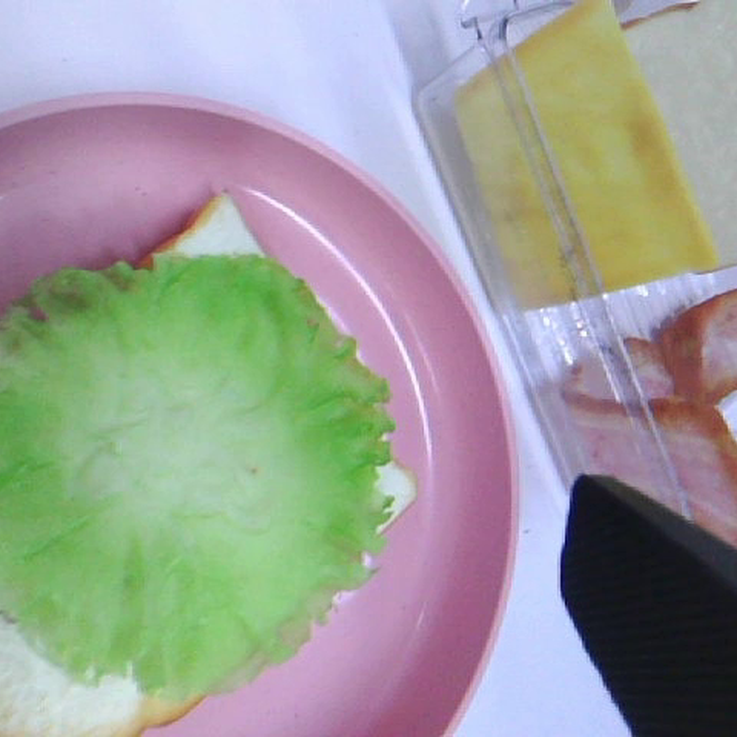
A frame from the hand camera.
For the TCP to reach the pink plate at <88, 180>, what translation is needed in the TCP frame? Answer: Left: 4.7 centimetres, then up: 3.8 centimetres, then forward: 10.9 centimetres.
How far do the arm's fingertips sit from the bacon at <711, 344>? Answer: 28.4 centimetres.
